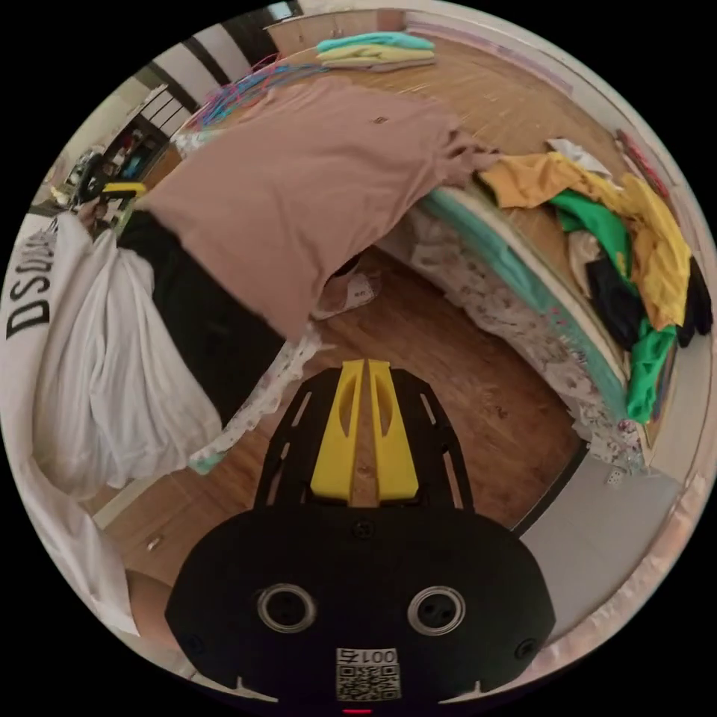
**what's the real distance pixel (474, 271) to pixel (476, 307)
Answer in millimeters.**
Somewhere around 111 millimeters.

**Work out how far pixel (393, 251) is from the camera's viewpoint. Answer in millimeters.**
583 millimeters.

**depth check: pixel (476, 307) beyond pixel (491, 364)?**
no

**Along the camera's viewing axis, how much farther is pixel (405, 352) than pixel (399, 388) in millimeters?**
About 647 millimeters.

